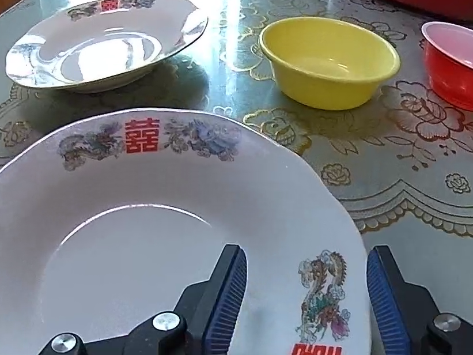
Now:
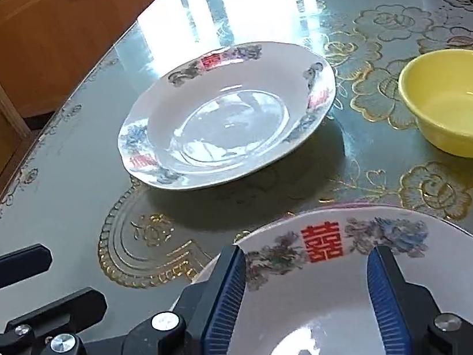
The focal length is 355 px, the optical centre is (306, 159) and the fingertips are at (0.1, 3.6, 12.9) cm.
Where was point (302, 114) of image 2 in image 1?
[169, 49]
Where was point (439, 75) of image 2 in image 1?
[306, 38]
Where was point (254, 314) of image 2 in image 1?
[63, 193]
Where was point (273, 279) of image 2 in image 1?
[89, 163]
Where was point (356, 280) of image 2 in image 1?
[166, 177]
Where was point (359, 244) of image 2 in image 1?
[174, 142]
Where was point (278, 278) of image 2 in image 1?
[94, 162]
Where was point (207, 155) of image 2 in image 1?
[79, 77]
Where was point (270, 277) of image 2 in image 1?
[87, 160]
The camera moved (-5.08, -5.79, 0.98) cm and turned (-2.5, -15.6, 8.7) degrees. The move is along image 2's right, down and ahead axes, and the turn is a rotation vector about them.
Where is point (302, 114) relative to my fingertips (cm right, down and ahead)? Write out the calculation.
In image 1: (169, 49)
Lens distortion: too large to triangulate
Depth by eye: about 29.1 cm
Right of the camera = (x - centre x) * depth / focal length = (302 - 306) * 29.1 / 355 = -0.3 cm
Down from the camera = (y - centre y) * depth / focal length = (114 - 159) * 29.1 / 355 = -3.7 cm
From the fingertips = (right, down, depth) - fingertips = (-0.3, -3.7, 29.1) - (0.1, 3.6, 12.9) = (-0.4, -7.3, 16.2) cm
Between the fingers? no
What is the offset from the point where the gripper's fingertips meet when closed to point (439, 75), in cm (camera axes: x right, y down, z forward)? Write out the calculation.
In image 1: (306, 38)
Lens distortion: large, but it mostly cancels out here
With the camera's turn undone = (306, 38) rotated by (2.5, 15.6, -8.7) degrees = (385, 10)
Shift in y = 10 - 75 = -65 px
Pixels from centre = 10 - 159 = -149 px
Depth = (focal length * move down - pixels from centre * move ahead) / shift = (355 * (-5.79) - (-149) * 0.98) / (-65) = (-2055.45 - (-146.02)) / (-65) = -1909.43 / (-65) = 29.4 cm
Right of the camera: about 11.9 cm
Down from the camera: about -7.5 cm
From the fingertips = (right, down, depth) - fingertips = (11.9, -7.5, 29.4) - (0.1, 3.6, 12.9) = (11.8, -11.1, 16.5) cm
Between the fingers? no
